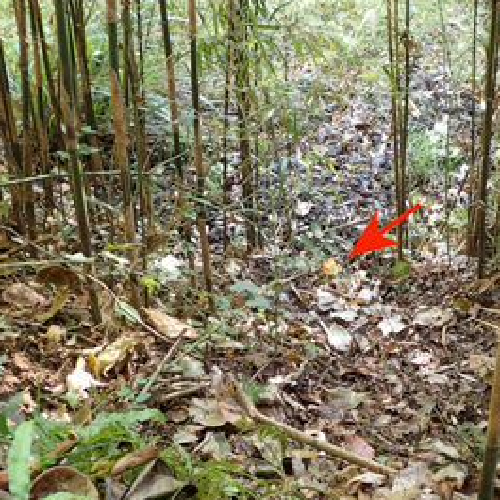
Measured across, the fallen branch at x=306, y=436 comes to 0.02 m.
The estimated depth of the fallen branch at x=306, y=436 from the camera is 1.60 m.
